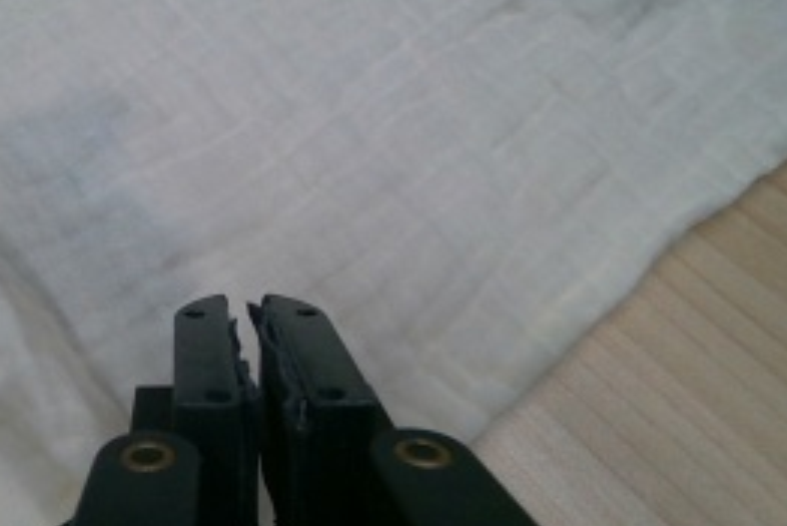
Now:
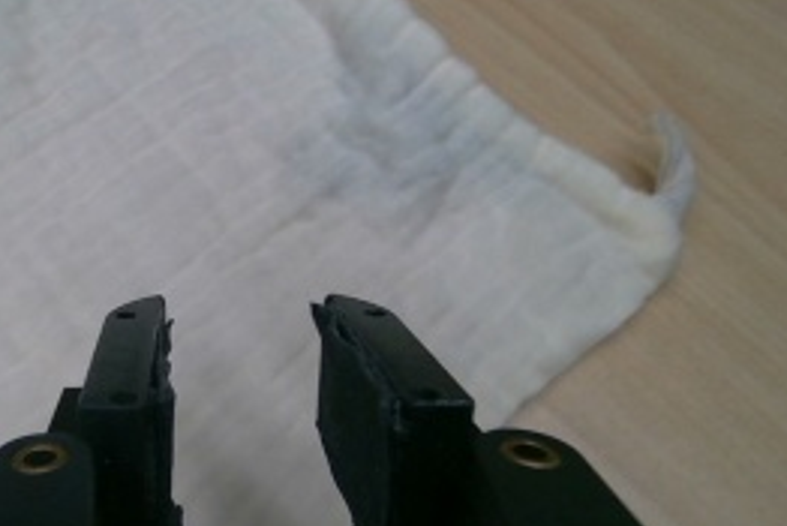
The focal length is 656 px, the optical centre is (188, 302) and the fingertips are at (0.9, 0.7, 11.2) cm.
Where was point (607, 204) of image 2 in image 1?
out of view
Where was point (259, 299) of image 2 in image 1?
[475, 77]
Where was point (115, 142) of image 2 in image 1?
out of view
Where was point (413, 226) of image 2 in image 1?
[628, 18]
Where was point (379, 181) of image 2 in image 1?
out of view
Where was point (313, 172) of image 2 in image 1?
out of view
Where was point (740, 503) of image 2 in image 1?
out of view
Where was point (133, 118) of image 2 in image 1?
out of view
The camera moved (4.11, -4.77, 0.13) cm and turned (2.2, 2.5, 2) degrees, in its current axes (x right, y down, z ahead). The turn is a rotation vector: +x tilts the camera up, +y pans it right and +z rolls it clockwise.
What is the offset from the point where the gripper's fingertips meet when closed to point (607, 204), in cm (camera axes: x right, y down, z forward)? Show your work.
In image 1: out of view, so can't triangulate
Depth by eye ≈ 16.8 cm
Right of the camera ≈ 10.9 cm
Down from the camera ≈ -2.5 cm
From the fingertips = (right, down, depth) − fingertips = (10.9, -2.5, 16.8) − (0.9, 0.7, 11.2) = (10.0, -3.2, 5.6) cm
If I closed now, would that point be between the fingertips? no
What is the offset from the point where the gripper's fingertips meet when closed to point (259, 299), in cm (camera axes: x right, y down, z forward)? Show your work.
In image 1: (475, 77)
Lens distortion: small
Corrected for the turn = (475, 77) rotated by (-2.2, -2.5, -2) degrees = (431, 99)
Shift in y = 99 − 299 = -200 px
Pixels from centre = 99 − 302 = -203 px
Depth = (focal length × move down − pixels from centre × move ahead) ÷ shift = (656 × (-4.77) − (-203) × 0.13) ÷ (-200) = (-3129.12 − (-26.39)) ÷ (-200) = -3102.73 ÷ (-200) = 15.5 cm
Right of the camera = (x − centre x) × depth ÷ focal length = (259 − 188) × 15.5 ÷ 656 = 1.7 cm
Down from the camera = (y − centre y) × depth ÷ focal length = (299 − 302) × 15.5 ÷ 656 = -0.1 cm
From the fingertips = (right, down, depth) − fingertips = (1.7, -0.1, 15.5) − (0.9, 0.7, 11.2) = (0.8, -0.8, 4.3) cm
If I closed now, would that point be between the fingertips? no
